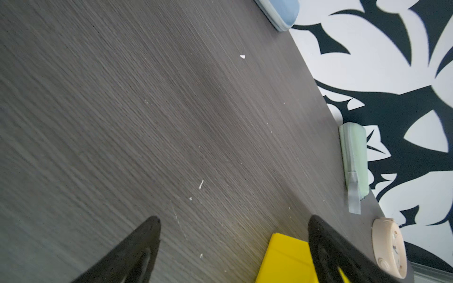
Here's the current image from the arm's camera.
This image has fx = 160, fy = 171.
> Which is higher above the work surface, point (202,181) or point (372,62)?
Point (372,62) is higher.
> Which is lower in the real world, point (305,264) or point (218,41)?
Point (218,41) is lower.
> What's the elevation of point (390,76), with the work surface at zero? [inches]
Its height is 4.9 inches.
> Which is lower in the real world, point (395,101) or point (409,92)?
Point (395,101) is lower.
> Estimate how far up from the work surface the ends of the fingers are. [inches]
The tips are 3.4 inches up.
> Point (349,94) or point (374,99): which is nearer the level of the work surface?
It's point (349,94).
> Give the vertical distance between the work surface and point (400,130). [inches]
Its height is 4.2 inches.
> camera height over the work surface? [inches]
It's 6.8 inches up.
